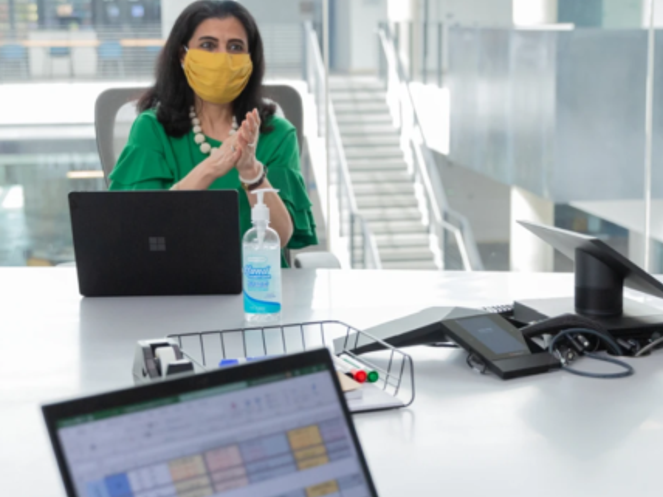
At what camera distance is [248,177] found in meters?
3.09

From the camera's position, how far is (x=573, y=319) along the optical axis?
220 centimetres

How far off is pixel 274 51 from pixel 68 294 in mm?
3336

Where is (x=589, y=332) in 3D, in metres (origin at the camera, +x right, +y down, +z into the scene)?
(0.44, 0.14, 2.20)

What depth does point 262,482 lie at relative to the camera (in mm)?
1232

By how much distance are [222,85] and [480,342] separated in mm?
1490

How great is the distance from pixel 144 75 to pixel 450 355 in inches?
161

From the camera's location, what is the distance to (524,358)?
210 cm

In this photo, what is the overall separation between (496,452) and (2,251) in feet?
16.1

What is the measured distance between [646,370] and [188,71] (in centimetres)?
171

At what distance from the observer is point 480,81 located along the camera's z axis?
6.42 metres

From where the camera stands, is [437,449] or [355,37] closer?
[437,449]

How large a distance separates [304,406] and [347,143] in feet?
16.8

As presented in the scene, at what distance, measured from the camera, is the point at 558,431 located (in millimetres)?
1792

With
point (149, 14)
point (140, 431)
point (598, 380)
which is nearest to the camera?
point (140, 431)

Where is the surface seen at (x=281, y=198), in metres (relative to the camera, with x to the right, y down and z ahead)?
(-0.13, -0.13, 3.39)

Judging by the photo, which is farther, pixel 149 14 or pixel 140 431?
pixel 149 14

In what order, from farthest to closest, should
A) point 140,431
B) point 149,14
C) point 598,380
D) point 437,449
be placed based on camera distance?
point 149,14
point 598,380
point 437,449
point 140,431

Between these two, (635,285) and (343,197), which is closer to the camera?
(635,285)

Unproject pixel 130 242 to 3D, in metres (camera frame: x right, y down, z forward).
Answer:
(-0.42, -0.01, 2.74)

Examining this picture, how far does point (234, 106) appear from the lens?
3.56 m

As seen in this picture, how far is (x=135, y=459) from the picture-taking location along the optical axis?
3.84 feet

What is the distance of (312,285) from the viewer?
2934mm
